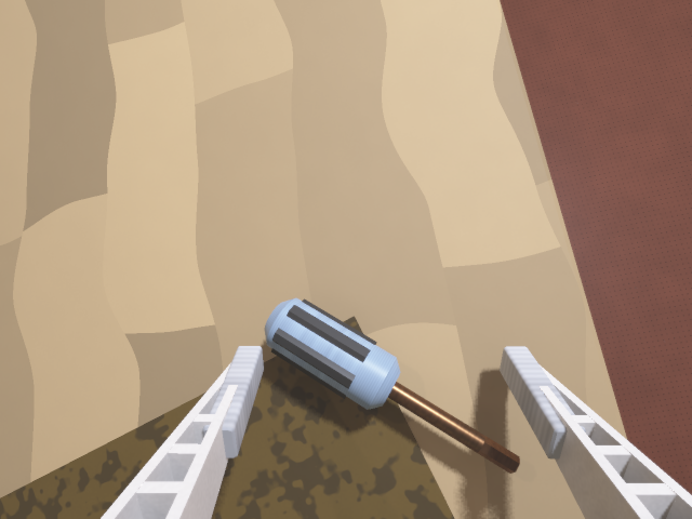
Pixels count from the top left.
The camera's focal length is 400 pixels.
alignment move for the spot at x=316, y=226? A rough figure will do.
left 2 centimetres and up 3 centimetres

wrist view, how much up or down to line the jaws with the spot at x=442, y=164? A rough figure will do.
up 5 centimetres

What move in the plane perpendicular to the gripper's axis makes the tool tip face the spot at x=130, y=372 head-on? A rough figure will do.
left 8 centimetres and down 2 centimetres

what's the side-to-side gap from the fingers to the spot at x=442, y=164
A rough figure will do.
right 2 centimetres

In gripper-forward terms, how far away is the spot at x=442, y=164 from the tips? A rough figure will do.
approximately 4 centimetres

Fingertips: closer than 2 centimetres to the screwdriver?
yep

